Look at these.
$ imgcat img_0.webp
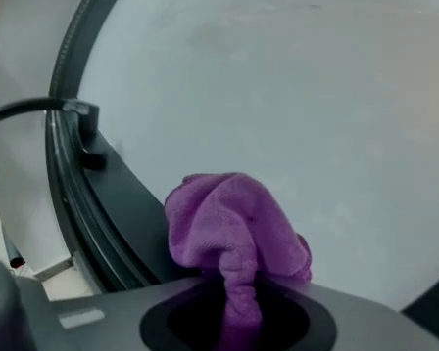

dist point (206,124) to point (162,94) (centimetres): 8
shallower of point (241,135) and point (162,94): point (241,135)
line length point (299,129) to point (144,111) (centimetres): 18
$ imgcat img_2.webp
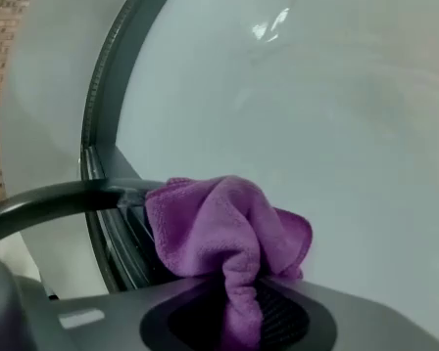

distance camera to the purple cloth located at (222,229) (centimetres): 8
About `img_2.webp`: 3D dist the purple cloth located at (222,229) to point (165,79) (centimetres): 25
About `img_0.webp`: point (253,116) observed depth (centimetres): 13
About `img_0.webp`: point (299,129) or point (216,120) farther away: point (216,120)
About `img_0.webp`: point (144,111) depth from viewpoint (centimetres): 18
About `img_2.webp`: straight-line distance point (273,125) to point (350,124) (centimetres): 6
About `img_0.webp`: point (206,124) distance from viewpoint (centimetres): 14
